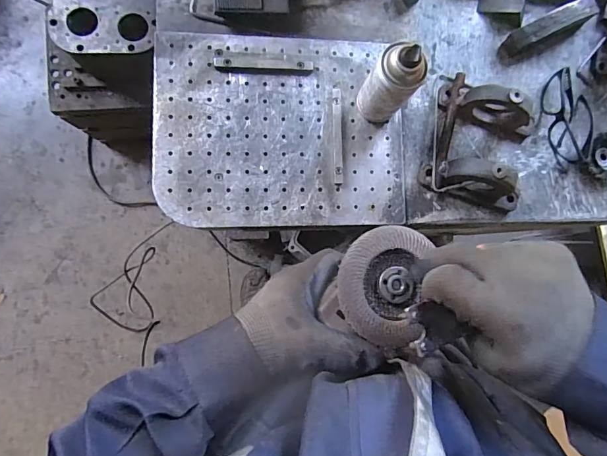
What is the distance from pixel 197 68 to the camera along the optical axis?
0.587 metres

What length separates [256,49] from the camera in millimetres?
596

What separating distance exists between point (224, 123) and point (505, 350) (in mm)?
463

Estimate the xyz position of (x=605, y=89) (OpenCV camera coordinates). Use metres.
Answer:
(0.508, -0.233, 0.650)

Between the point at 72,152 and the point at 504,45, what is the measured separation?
1.292 m

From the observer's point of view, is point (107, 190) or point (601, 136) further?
point (107, 190)

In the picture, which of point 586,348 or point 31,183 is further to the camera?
point 31,183

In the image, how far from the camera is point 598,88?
2.130 ft

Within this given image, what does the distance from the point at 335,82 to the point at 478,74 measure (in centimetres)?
23.3

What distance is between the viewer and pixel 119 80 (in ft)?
3.433

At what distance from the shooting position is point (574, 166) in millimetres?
628

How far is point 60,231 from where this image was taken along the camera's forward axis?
1359 millimetres

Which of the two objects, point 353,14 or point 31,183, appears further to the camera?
point 31,183

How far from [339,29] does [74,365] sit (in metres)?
1.258

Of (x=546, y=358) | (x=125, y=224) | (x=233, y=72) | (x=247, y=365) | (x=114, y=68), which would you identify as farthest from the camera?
(x=125, y=224)

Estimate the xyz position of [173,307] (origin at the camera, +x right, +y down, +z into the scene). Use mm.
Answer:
(-400, 247, 1364)

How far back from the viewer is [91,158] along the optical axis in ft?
4.508

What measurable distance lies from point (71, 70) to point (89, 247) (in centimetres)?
54.9

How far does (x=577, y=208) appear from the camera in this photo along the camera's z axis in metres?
0.628

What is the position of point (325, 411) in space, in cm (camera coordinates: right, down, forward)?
(1.4, 10.7, 25.0)

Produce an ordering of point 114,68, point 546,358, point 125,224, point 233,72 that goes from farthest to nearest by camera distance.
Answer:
point 125,224
point 114,68
point 233,72
point 546,358

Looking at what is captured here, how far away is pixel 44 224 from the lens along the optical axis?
1363 mm

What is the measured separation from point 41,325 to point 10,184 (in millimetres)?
442
